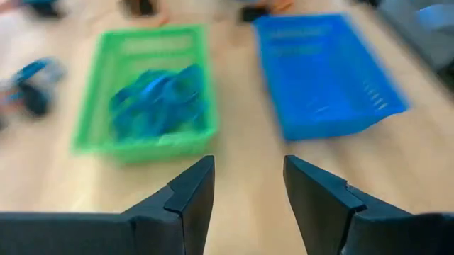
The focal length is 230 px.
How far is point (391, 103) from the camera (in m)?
0.214
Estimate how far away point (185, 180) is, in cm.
7.8
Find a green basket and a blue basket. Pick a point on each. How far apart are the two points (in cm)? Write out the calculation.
Green basket: pixel (169, 48), depth ~ 27.1 cm
Blue basket: pixel (335, 95), depth ~ 27.9 cm
Gap across the image ~ 20.7 cm
Depth gap = 27.9 - 27.1 = 0.8 cm
Distance = sqrt(gap across the image**2 + depth gap**2) = sqrt(20.7**2 + 0.8**2) = 20.7 cm
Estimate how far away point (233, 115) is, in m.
0.263
